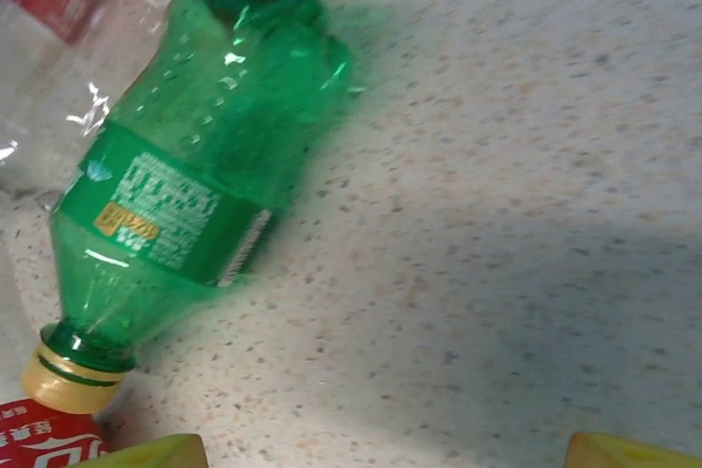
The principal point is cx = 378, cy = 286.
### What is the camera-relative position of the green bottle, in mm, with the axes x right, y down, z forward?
(-56, -37, 139)

